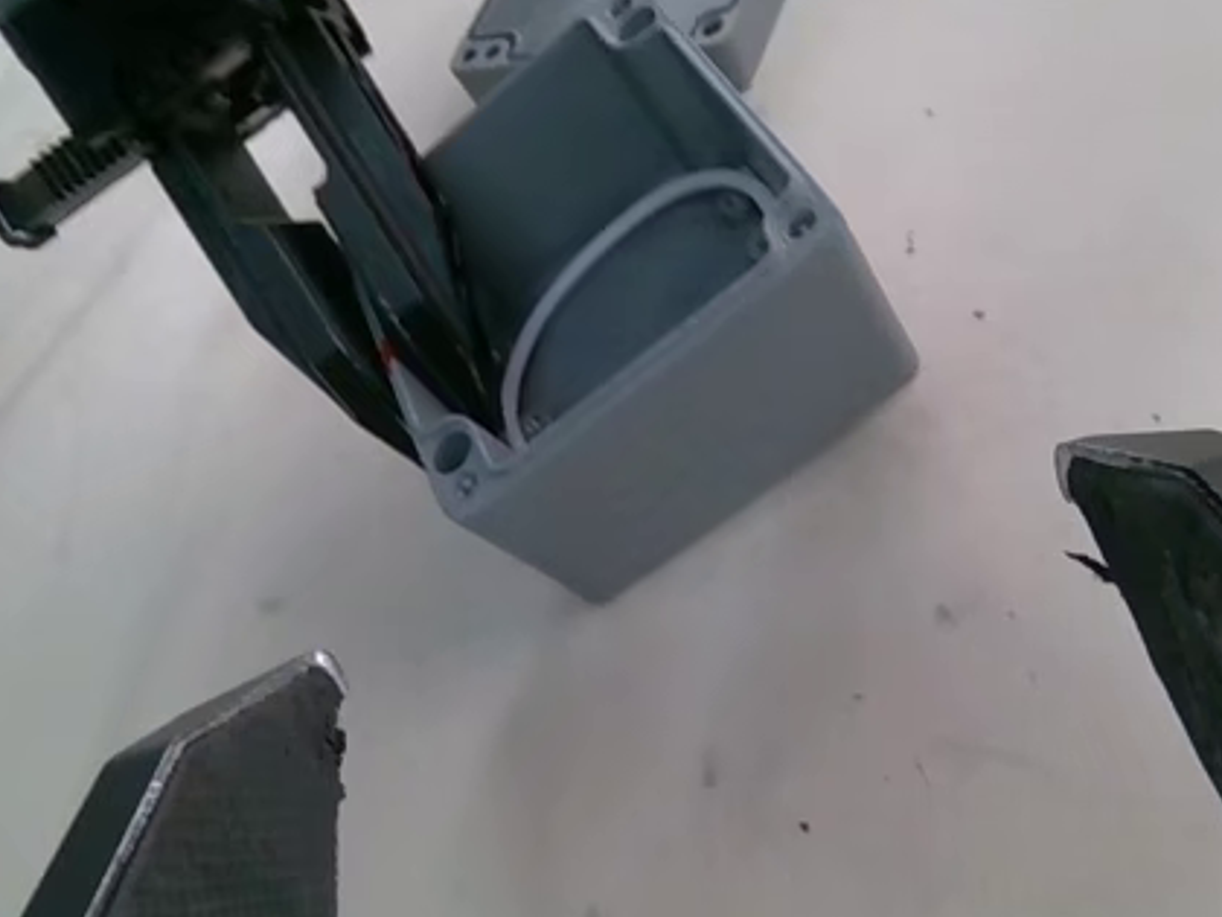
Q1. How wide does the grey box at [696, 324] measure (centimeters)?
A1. 7.1 cm

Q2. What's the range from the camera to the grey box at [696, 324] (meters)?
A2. 0.162 m

